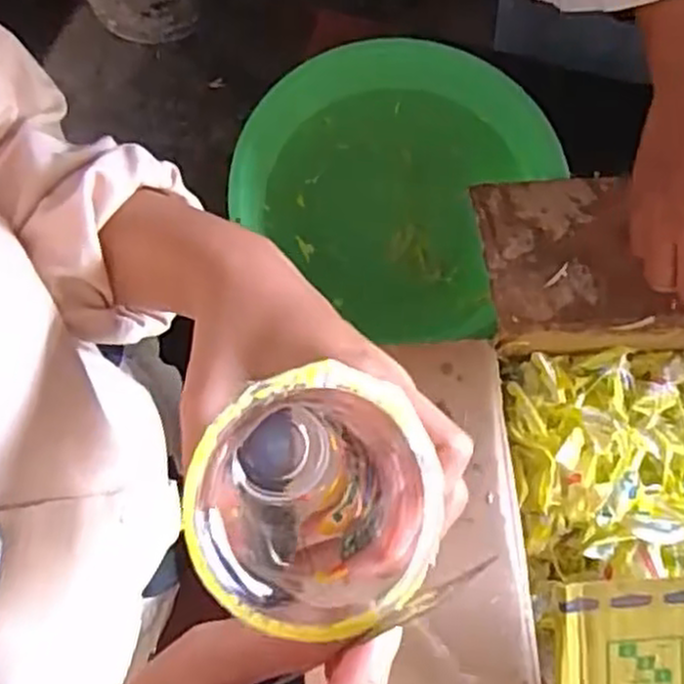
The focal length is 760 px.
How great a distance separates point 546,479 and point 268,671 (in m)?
0.274

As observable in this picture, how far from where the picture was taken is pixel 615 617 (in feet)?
1.265

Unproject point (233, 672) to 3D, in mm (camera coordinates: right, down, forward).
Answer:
(-31, 92, 228)

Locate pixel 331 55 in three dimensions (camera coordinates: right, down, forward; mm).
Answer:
(-8, -211, 532)

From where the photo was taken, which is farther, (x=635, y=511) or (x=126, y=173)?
(x=635, y=511)

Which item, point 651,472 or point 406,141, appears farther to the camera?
point 406,141

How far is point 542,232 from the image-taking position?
0.492 meters

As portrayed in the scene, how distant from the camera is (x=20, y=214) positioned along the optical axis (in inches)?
12.46

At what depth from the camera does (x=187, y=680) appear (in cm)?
23.0

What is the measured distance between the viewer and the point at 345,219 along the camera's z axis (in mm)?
582

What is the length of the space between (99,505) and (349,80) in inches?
14.01

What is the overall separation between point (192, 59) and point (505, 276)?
107.3 cm

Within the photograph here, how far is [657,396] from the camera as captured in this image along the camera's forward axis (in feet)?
1.637

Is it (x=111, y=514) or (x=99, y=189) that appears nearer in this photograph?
(x=99, y=189)

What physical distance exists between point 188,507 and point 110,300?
13.2 centimetres

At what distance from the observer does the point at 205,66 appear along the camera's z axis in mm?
1357

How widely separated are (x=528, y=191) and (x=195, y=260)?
29.8 cm

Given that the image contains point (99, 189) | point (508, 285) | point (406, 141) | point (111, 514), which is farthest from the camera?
point (406, 141)

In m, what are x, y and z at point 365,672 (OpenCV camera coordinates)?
(0.006, 0.084, 0.207)

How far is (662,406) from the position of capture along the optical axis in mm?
501

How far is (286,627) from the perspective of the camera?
0.721 ft

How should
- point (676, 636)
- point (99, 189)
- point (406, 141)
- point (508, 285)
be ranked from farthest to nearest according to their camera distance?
point (406, 141) > point (508, 285) > point (676, 636) > point (99, 189)

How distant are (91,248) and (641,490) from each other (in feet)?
1.171
